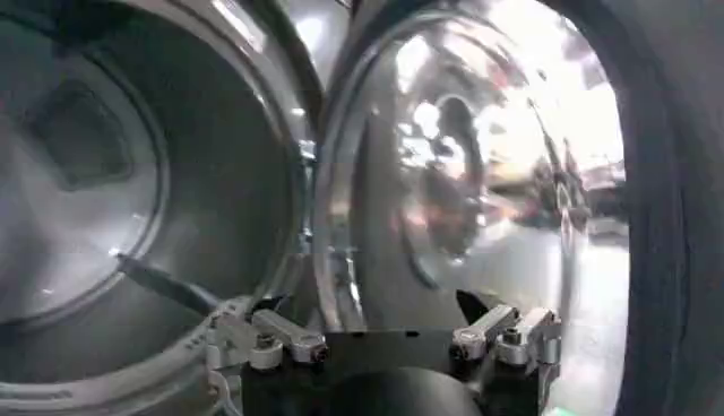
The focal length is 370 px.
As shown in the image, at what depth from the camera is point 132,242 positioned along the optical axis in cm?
96.2

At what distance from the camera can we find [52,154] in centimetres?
85.2
